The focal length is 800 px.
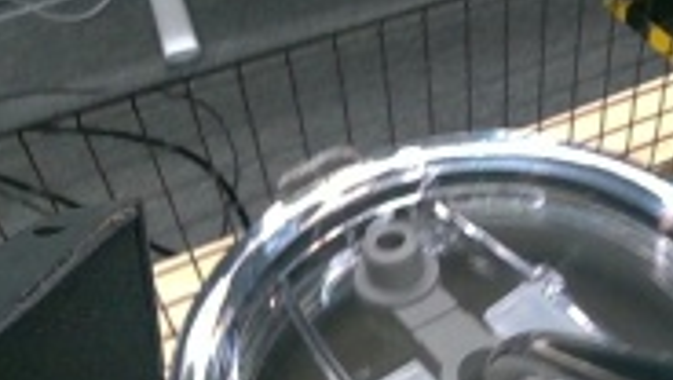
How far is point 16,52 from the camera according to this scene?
68.65 inches

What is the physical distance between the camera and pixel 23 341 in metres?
0.074

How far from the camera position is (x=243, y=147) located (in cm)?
143.5

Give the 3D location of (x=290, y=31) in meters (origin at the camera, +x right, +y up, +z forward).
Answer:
(-0.089, 0.338, 1.727)

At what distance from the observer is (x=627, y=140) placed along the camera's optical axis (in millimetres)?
391

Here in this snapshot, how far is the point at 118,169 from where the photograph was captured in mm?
1444

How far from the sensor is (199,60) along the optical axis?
167.0cm

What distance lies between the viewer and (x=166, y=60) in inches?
65.53

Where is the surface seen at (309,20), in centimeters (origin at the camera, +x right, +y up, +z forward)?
(-5.2, 36.8, 175.3)

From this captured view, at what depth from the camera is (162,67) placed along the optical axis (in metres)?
1.650

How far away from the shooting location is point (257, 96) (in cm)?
155.9

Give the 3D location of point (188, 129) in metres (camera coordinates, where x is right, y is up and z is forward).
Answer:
(-0.257, 0.109, 1.493)
